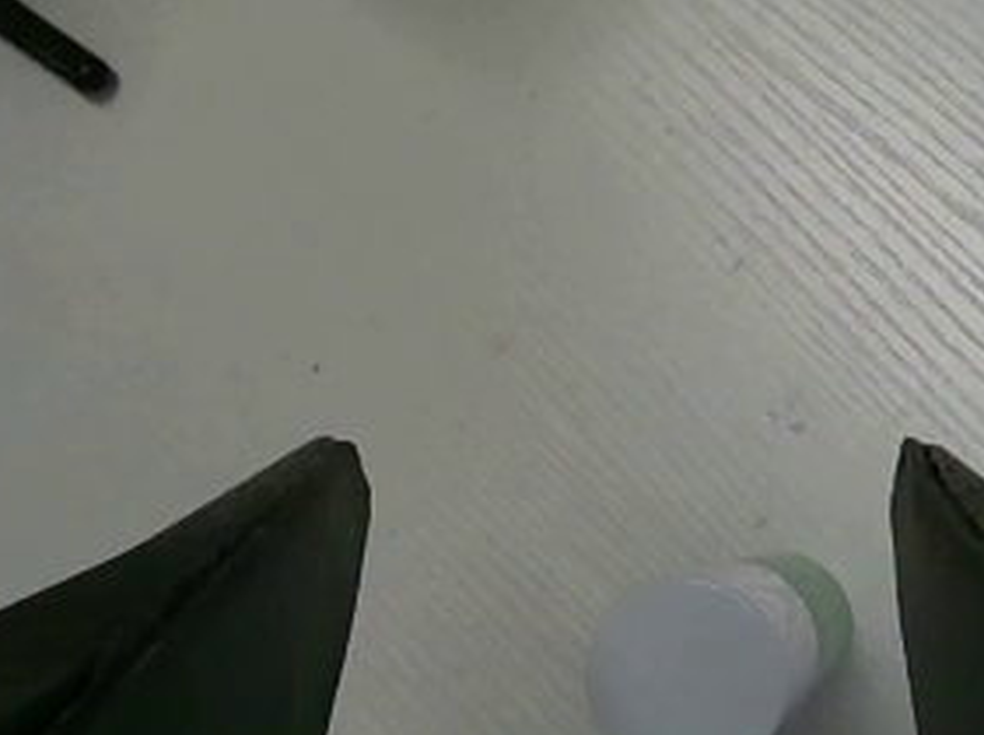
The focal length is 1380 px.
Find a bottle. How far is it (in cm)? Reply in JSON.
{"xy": [719, 666], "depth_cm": 20.0}
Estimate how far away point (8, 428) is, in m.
0.361
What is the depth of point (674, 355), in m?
0.328
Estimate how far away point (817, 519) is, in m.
0.316
